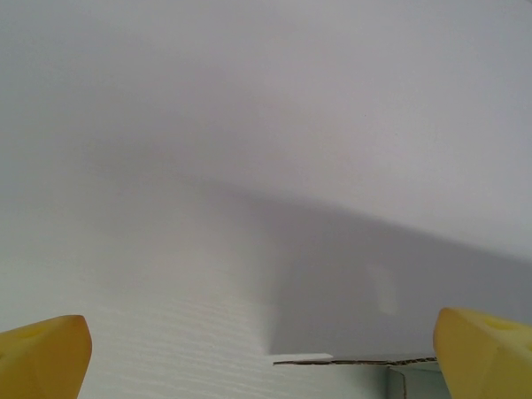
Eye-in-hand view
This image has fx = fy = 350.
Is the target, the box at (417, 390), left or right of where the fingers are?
That's right.

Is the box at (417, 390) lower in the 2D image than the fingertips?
Yes.

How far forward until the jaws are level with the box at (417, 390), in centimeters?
Approximately 8.2 centimeters.

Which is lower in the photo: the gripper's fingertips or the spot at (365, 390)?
The spot at (365, 390) is lower in the photo.

